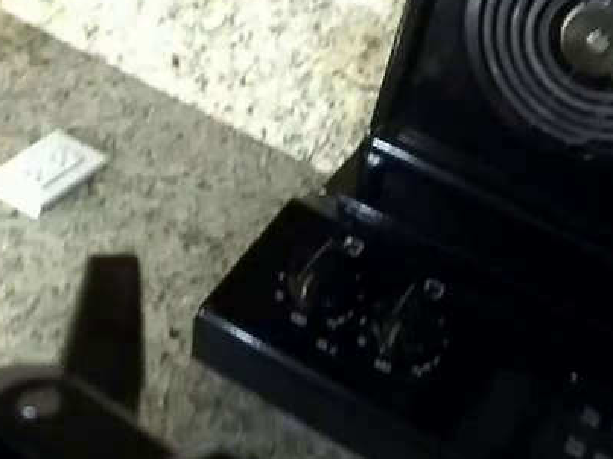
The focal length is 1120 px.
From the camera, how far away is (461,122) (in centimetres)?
93.1

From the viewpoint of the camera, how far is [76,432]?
0.363ft

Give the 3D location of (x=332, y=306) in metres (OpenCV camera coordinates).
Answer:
(0.021, 0.067, 0.978)

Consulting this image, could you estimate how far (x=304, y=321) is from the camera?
967 mm

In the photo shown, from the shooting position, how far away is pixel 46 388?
0.116 metres

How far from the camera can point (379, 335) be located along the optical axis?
961 mm

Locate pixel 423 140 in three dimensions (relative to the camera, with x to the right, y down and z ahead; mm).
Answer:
(99, -77, 959)

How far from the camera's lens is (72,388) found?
0.386 ft

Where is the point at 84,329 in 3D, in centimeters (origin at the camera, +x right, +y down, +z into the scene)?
(-2.7, 1.2, 13.2)

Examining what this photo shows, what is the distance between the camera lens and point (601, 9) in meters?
0.819

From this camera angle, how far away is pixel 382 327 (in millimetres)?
967

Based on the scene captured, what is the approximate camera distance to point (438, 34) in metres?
0.904
